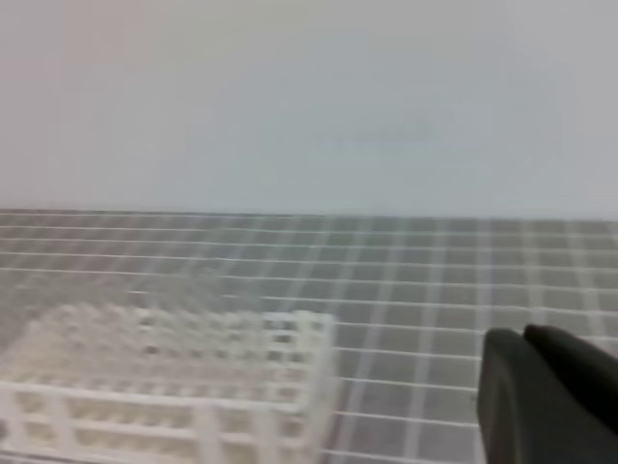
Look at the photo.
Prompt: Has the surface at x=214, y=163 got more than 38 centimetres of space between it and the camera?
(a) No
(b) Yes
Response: b

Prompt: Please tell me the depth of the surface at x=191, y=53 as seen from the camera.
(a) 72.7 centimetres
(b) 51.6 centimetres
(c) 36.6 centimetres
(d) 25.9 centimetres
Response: a

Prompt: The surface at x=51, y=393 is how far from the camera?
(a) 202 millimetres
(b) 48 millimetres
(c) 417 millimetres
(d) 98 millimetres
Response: c

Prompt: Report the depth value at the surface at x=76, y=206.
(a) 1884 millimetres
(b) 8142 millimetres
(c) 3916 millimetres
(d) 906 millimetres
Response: d

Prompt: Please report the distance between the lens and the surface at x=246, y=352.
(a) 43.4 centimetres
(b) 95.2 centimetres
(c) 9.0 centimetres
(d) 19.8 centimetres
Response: a

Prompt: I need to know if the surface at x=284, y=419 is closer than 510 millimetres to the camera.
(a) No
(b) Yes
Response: b

